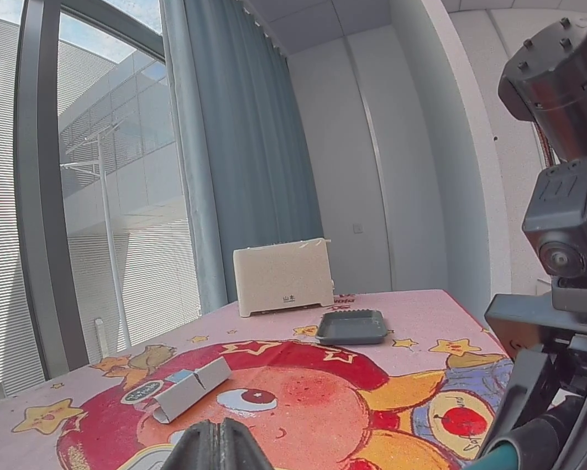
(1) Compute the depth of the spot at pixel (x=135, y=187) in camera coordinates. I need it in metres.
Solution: Roughly 0.996 metres.
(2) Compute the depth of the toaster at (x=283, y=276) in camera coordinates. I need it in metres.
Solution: Roughly 0.660 metres.
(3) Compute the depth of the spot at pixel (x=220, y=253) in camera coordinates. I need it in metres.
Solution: Roughly 1.043 metres.
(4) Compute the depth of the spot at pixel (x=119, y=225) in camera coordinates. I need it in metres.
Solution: Roughly 0.890 metres.
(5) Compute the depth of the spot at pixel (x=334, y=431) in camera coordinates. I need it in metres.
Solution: Roughly 0.205 metres.
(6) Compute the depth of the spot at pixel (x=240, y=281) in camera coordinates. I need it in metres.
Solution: Roughly 0.640 metres.
